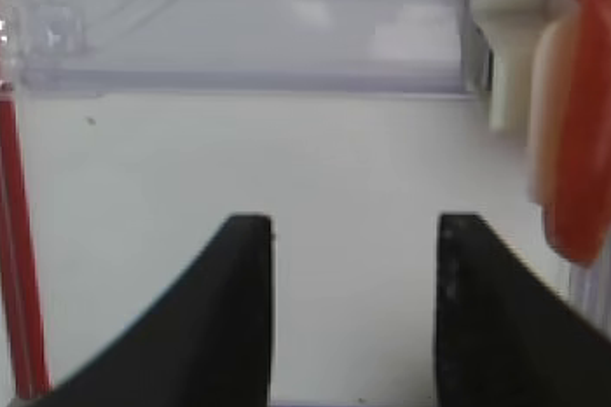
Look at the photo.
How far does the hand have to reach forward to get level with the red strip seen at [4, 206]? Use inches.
That'd be 4.5 inches.
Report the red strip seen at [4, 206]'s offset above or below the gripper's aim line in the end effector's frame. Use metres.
You'd move 0.054 metres down.
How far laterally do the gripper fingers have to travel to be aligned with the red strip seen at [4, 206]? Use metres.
0.099 metres to the left, roughly.
